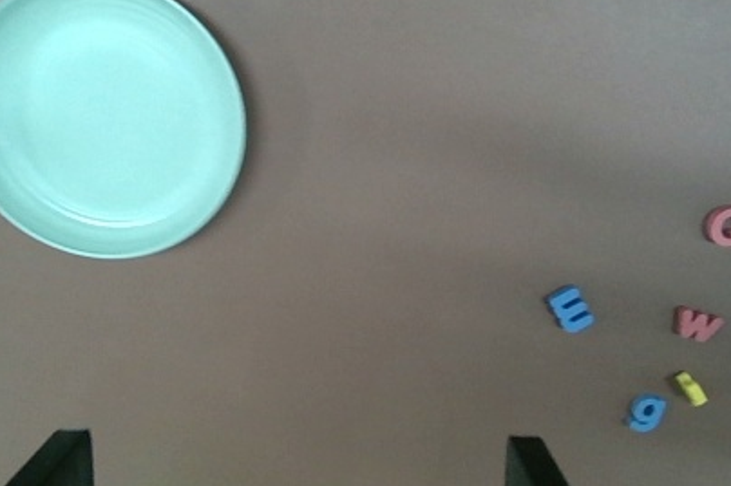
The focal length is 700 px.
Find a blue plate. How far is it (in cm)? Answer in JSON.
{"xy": [96, 105], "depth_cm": 49.9}
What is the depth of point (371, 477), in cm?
60.8
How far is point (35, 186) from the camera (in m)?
0.513
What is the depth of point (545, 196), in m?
0.536
